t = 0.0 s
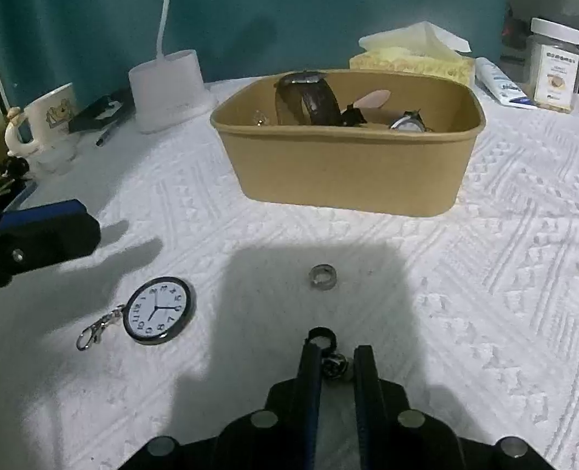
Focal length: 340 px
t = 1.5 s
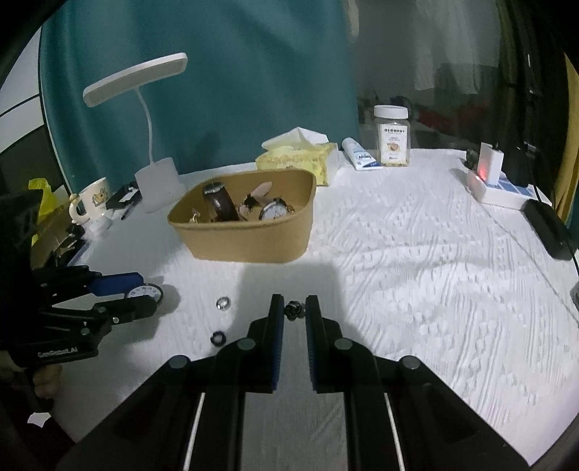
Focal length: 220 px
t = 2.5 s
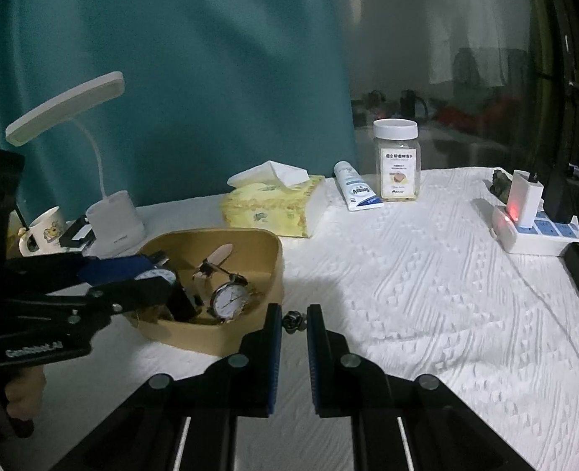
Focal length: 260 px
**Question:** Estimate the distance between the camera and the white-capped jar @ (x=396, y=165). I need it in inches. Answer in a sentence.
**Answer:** That's 12.6 inches.

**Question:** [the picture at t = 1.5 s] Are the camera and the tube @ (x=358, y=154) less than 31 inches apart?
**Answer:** yes

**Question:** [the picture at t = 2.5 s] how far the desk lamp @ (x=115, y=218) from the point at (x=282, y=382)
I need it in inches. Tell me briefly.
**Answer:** Close to 15.3 inches.

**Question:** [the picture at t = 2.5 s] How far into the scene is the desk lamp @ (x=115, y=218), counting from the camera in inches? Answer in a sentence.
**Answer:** It's 14.7 inches away.

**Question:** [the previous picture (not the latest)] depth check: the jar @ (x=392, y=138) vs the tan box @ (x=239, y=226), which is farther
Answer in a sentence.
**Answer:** The jar is more distant.

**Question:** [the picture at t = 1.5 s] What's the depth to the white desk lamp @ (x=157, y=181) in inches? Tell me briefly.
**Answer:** 15.2 inches from the camera.

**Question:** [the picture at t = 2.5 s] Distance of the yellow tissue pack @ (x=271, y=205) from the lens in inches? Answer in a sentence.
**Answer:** I'd say 11.8 inches.

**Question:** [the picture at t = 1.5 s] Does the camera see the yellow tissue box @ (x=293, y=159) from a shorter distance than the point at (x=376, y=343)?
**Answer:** no

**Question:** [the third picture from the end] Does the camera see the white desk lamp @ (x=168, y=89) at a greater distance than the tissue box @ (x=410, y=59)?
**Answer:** yes

